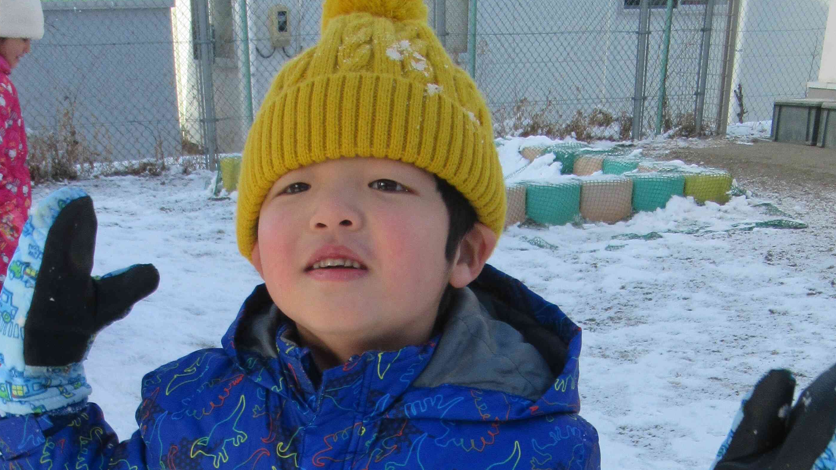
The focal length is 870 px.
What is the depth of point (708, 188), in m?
6.72
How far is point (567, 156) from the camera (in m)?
7.71
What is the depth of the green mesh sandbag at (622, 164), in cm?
727.0
